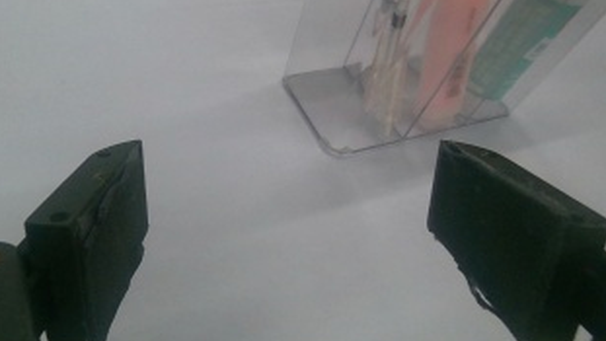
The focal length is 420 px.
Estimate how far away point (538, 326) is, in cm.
7.0
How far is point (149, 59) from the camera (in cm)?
22.6
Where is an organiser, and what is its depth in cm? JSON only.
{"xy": [456, 36], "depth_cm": 15.9}
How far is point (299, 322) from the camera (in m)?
0.151
